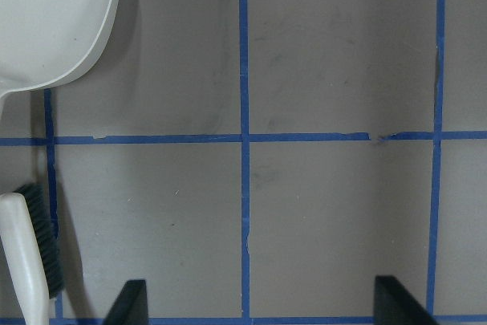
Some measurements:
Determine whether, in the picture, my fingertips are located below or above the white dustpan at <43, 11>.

In the picture, the fingertips are below the white dustpan at <43, 11>.

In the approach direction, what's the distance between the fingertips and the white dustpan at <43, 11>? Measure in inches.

12.1 inches from the fingertips.

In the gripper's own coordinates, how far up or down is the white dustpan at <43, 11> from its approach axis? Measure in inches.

About 7.8 inches up.

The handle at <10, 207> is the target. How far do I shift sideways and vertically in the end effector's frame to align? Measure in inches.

The gripper should go 10.3 inches left and 1.2 inches down.

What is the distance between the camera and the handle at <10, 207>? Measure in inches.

I'd say 16.3 inches.

